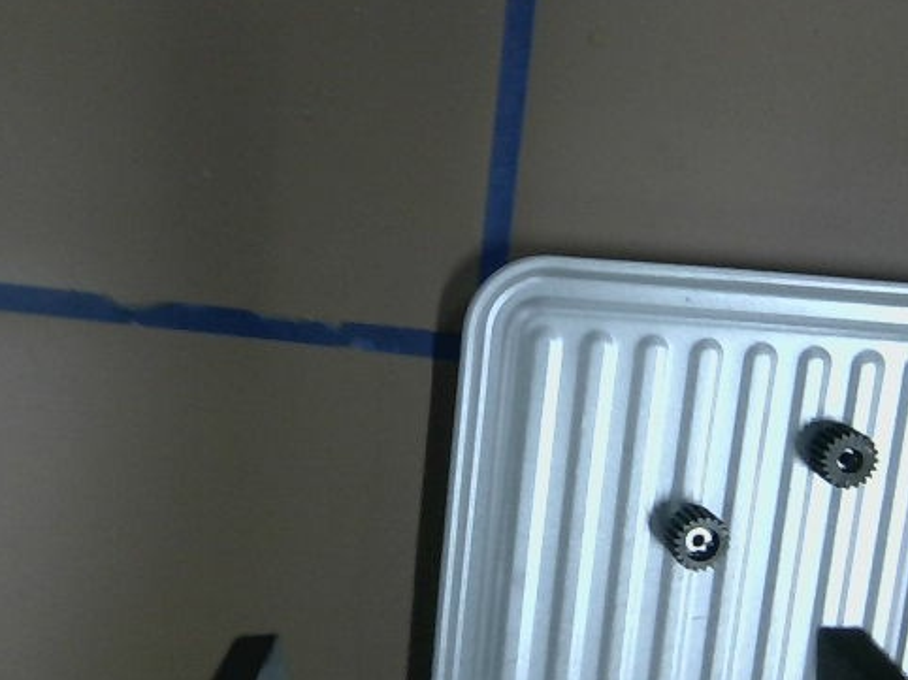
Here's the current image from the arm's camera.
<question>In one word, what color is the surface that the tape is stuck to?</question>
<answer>Brown</answer>
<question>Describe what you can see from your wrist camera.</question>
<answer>A silvery ridged tray with a rounded corner sits at the lower right, holding two small dark gears. The brown surface around it is marked with strips of blue tape, one of them ragged along its edge. Dark tips, probably my gripper's fingers, show at the bottom edge.</answer>
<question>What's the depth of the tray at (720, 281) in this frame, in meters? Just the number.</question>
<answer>0.311</answer>
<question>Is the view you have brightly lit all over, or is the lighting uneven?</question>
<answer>The lighting is uneven, with a dim brown surface and bright glare in the lower right.</answer>
